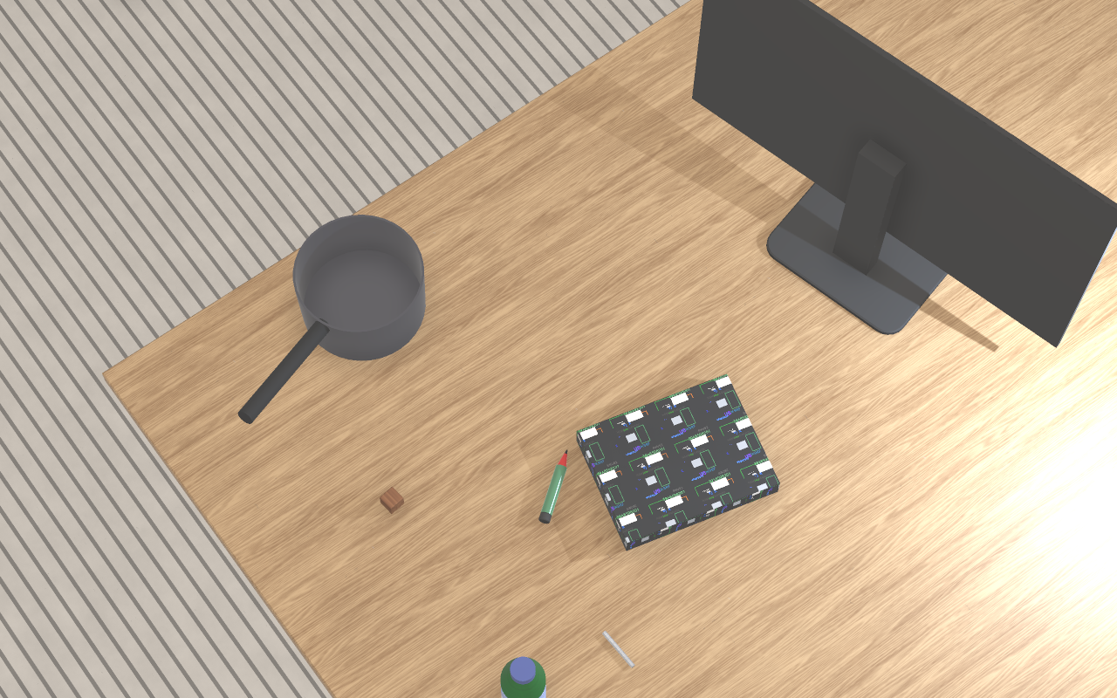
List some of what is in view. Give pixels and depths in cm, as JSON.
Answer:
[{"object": "marker", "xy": [553, 489], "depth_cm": 285.3}, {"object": "block", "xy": [392, 500], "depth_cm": 283.9}]

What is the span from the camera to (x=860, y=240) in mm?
2924

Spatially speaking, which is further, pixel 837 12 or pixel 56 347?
pixel 56 347

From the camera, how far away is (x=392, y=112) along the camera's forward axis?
402.3 centimetres

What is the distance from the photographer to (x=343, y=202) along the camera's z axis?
3945 millimetres

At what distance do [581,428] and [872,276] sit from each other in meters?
0.446

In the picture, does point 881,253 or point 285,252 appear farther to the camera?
point 285,252

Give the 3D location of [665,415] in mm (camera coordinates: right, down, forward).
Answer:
(138, 86, 2878)

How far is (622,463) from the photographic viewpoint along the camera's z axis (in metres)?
2.850

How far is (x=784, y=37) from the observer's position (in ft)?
8.936

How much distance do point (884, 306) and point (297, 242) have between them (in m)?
1.302

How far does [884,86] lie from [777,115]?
0.811ft

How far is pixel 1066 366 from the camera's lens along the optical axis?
2.947m

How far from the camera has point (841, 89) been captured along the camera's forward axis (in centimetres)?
272.6

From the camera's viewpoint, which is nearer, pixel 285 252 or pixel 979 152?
pixel 979 152

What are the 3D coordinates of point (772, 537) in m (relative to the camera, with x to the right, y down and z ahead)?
(0.273, 0.239, 2.845)

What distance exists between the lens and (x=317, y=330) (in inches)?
112.38

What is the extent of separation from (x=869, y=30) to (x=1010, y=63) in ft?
0.665
